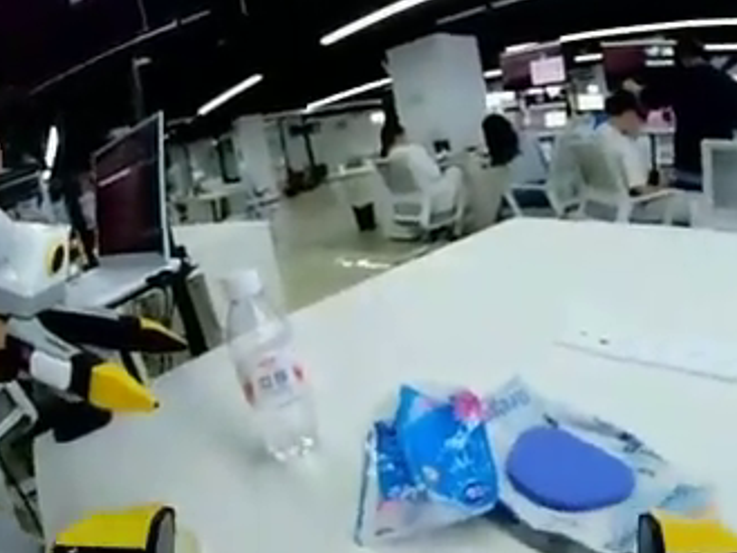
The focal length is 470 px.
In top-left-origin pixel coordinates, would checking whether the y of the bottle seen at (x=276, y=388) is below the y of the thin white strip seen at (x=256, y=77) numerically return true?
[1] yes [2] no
[2]
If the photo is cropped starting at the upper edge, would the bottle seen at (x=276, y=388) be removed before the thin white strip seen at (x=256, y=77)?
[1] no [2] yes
[1]
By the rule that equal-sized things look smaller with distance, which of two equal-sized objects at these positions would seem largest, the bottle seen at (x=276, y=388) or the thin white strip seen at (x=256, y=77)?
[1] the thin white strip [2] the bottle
[2]
